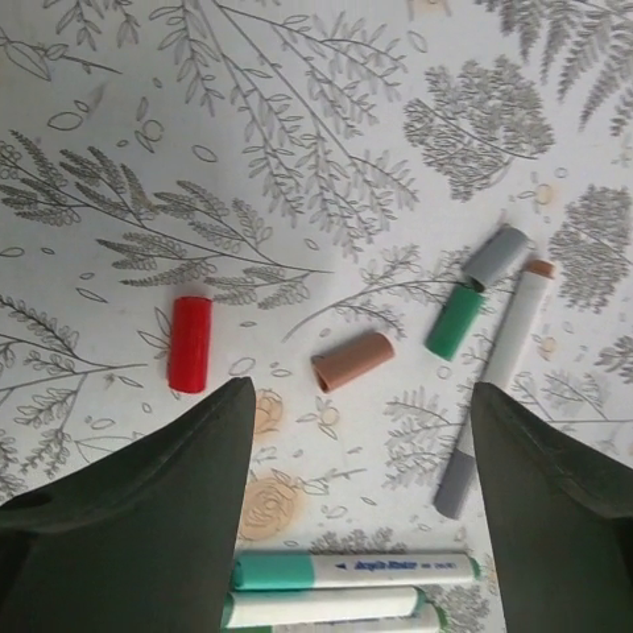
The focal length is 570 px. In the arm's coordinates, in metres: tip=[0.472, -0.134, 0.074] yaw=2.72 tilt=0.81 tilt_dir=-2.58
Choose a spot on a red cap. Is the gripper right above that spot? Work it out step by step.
Red cap: at (191, 329)
Where the gripper would land: (276, 338)
Error right in the image ≈ -0.031 m
Error up in the image ≈ 0.009 m
Image right, in the arm's axes = (cos(yaw), sin(yaw)) = (cos(2.72), sin(2.72)) = (-0.912, 0.409)
Image up, in the arm's axes = (-sin(yaw), cos(yaw)) = (-0.409, -0.912)
Move = error right * image right + error up * image up = -0.031 * (-0.912, 0.409) + 0.009 * (-0.409, -0.912) = (0.025, -0.021) m
New position = tip + move = (0.472, -0.134) + (0.025, -0.021) = (0.497, -0.155) m
Distance to move = sqrt(0.025^2 + (-0.021)^2) = 0.033 m
Lined up (within 0.02 m)? 0.033 >= 0.02, so no
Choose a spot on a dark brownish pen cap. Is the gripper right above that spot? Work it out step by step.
Dark brownish pen cap: at (342, 365)
Where the gripper would land: (276, 338)
Error right in the image ≈ 0.022 m
Error up in the image ≈ -0.012 m
Image right, in the arm's axes = (cos(yaw), sin(yaw)) = (cos(2.72), sin(2.72)) = (-0.912, 0.409)
Image up, in the arm's axes = (-sin(yaw), cos(yaw)) = (-0.409, -0.912)
Move = error right * image right + error up * image up = 0.022 * (-0.912, 0.409) + (-0.012) * (-0.409, -0.912) = (-0.015, 0.020) m
New position = tip + move = (0.472, -0.134) + (-0.015, 0.020) = (0.457, -0.114) m
Distance to move = sqrt((-0.015)^2 + 0.020^2) = 0.025 m
Lined up (within 0.02 m)? 0.025 >= 0.02, so no
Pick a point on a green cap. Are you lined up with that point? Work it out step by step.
Green cap: at (463, 306)
Where the gripper would land: (276, 338)
Error right in the image ≈ 0.078 m
Error up in the image ≈ 0.005 m
Image right, in the arm's axes = (cos(yaw), sin(yaw)) = (cos(2.72), sin(2.72)) = (-0.912, 0.409)
Image up, in the arm's axes = (-sin(yaw), cos(yaw)) = (-0.409, -0.912)
Move = error right * image right + error up * image up = 0.078 * (-0.912, 0.409) + 0.005 * (-0.409, -0.912) = (-0.073, 0.027) m
New position = tip + move = (0.472, -0.134) + (-0.073, 0.027) = (0.399, -0.107) m
Distance to move = sqrt((-0.073)^2 + 0.027^2) = 0.078 m
Lined up (within 0.02 m)? 0.078 >= 0.02, so no
